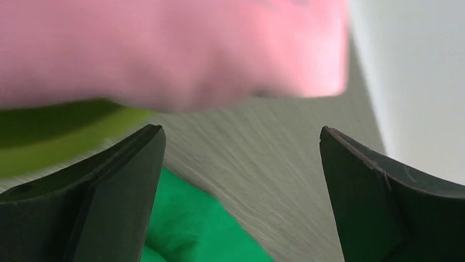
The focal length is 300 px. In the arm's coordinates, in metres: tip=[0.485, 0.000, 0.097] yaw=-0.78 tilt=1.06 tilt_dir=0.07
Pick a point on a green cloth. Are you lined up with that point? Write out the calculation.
Green cloth: at (196, 241)
Where the gripper would land if lowered straight down: (148, 110)
Gap right in the image ≈ 0.038 m
Gap up in the image ≈ -0.115 m
Image right, in the arm's axes = (cos(yaw), sin(yaw)) = (cos(-0.78), sin(-0.78)) = (0.711, -0.703)
Image up, in the arm's axes = (-sin(yaw), cos(yaw)) = (0.703, 0.711)
Move = gap right · image right + gap up · image up = 0.038 · (0.711, -0.703) + (-0.115) · (0.703, 0.711) = (-0.054, -0.108) m
Target = tip + move = (0.485, 0.000) + (-0.054, -0.108) = (0.431, -0.108) m
Distance to move = √((-0.054)² + (-0.108)²) = 0.121 m
Lined up (within 0.02 m)? 0.121 ≥ 0.02, so no
